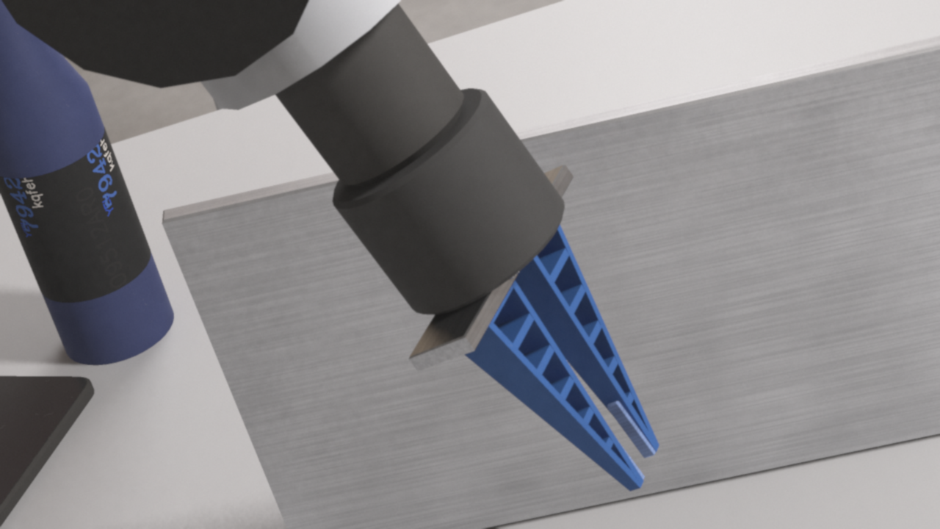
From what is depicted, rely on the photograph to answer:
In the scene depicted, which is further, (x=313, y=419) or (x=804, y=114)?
(x=313, y=419)

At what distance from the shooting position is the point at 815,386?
34.42 inches

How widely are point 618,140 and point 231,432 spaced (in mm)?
313

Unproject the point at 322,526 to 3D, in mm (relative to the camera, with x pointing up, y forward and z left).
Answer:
(-112, 907, 63)

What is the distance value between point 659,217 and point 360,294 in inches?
4.71

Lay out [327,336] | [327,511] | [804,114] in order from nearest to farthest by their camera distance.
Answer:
[804,114] → [327,336] → [327,511]

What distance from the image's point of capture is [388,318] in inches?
32.96

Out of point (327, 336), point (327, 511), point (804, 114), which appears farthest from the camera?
point (327, 511)

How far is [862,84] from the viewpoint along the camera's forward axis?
2.564ft

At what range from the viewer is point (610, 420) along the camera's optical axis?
879 mm

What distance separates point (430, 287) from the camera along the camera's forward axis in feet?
2.191

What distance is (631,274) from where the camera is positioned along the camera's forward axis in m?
0.831

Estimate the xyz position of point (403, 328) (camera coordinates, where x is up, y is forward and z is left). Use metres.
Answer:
(-0.025, 0.841, 0.026)

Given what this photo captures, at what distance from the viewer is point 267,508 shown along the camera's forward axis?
0.965 meters

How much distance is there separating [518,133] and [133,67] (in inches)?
8.18

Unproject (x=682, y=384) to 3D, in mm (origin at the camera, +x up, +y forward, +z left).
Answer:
(-49, 869, -87)

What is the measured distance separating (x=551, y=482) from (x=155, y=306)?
290mm

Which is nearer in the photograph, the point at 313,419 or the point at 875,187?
the point at 875,187

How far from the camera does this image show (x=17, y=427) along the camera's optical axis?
1053 millimetres

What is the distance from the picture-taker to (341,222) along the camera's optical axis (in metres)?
0.806

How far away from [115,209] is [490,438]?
281 millimetres

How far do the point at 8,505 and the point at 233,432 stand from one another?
4.37 inches
